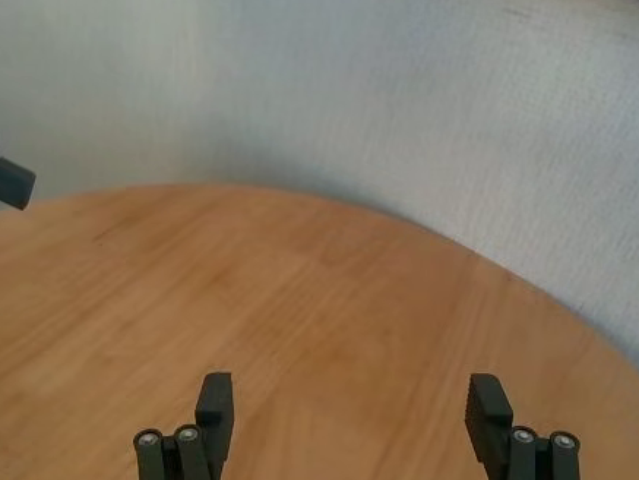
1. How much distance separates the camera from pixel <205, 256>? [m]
~0.459 meters
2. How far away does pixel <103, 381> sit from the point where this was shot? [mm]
~342 millimeters
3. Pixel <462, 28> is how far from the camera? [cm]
~46.9 centimeters
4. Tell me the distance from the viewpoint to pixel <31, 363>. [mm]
~343 millimeters
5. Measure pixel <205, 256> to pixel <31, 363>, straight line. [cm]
~15.5 centimeters
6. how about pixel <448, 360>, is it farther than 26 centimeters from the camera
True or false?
true
